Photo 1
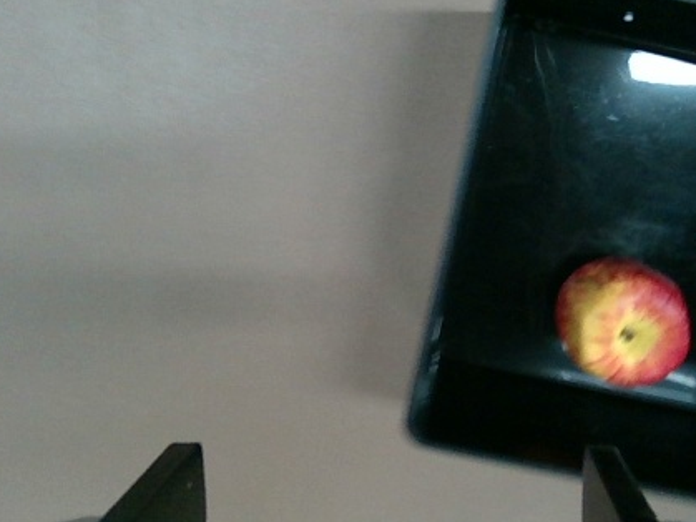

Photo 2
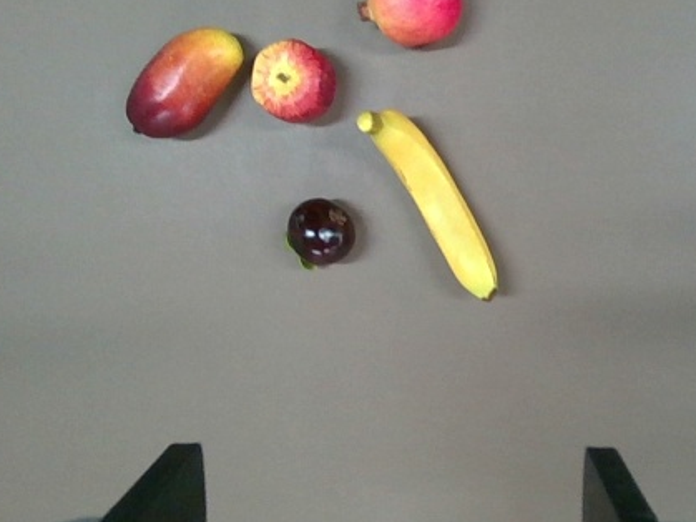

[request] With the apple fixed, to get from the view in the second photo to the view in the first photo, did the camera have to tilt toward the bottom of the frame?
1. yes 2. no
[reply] 2. no
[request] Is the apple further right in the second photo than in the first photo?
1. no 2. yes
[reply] 1. no
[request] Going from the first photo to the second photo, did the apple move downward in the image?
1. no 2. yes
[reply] 1. no
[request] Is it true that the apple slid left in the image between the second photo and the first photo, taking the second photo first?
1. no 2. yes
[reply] 1. no
